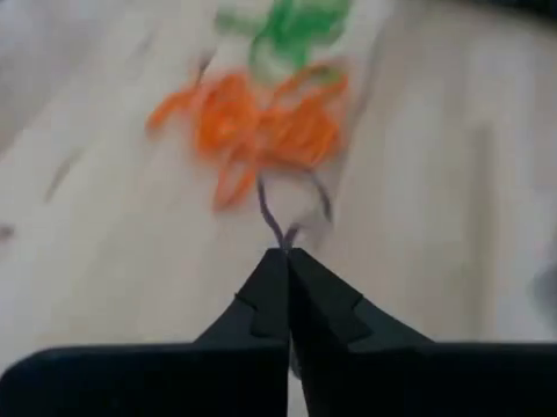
the spot at (248,100)/the spot at (30,323) closer to camera: the spot at (30,323)
the spot at (448,68)/the spot at (520,233) closer to camera: the spot at (520,233)
the spot at (500,160)/the spot at (441,287) closer to camera: the spot at (441,287)
the spot at (295,190) distance from lens: 25.4 cm
the spot at (500,160)–the spot at (448,68) distance: 9.8 cm
